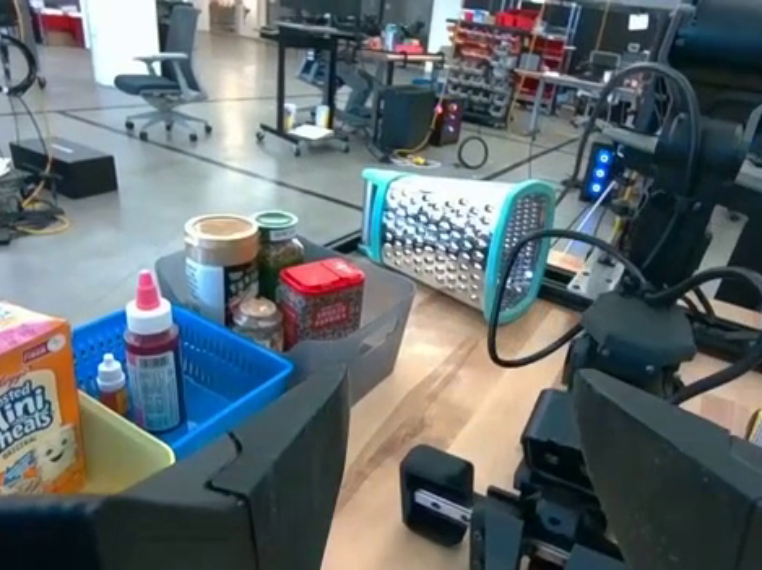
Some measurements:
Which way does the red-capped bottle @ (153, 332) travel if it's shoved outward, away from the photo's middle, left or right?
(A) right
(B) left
B
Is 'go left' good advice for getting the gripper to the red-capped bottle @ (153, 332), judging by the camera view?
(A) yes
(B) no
A
